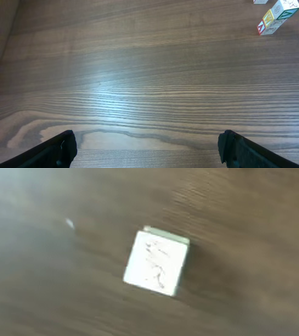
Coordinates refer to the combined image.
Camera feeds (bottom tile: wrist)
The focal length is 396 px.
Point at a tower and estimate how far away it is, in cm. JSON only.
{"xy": [157, 262], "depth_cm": 22.7}
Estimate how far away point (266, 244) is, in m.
0.32
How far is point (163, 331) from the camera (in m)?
0.32
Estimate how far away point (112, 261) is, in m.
0.32
